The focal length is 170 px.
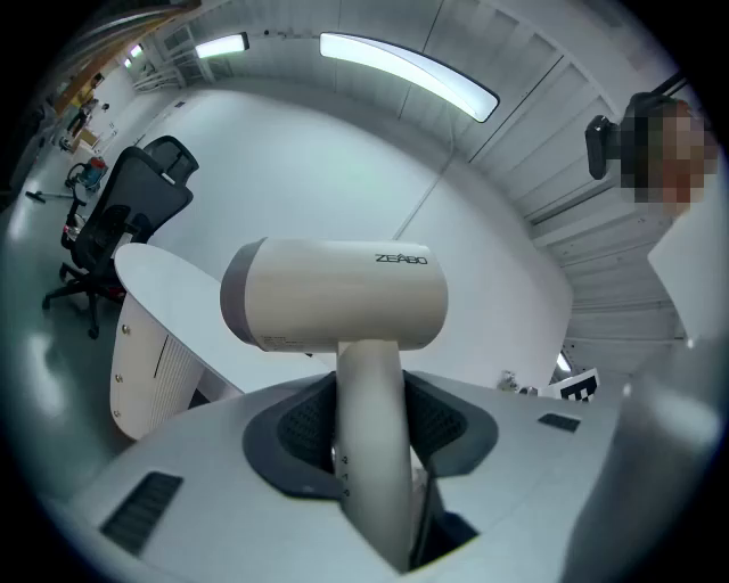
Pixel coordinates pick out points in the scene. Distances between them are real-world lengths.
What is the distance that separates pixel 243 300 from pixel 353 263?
0.07 meters

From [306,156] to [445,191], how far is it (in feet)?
3.15

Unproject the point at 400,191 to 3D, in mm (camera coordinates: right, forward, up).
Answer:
(216, 972, 608)

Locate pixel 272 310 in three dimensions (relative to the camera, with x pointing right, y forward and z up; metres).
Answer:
(-0.052, 0.090, -0.012)

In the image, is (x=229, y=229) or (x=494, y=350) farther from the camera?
(x=494, y=350)

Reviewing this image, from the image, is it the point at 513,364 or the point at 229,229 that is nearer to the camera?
the point at 229,229

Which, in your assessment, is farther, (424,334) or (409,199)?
(409,199)

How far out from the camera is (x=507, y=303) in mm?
988

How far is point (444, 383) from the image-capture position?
8.2 centimetres

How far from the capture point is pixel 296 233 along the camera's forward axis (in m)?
0.87

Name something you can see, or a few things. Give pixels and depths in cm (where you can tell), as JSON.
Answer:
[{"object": "handle", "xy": [370, 457]}, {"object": "barrel", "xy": [336, 294], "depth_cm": 9.4}]

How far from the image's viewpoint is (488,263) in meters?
1.00

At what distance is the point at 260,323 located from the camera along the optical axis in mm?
91

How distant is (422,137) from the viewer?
3.519ft

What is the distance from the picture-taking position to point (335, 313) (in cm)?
9.4

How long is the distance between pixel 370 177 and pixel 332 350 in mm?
1138

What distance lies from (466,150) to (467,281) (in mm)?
1087

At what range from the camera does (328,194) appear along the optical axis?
0.92 metres
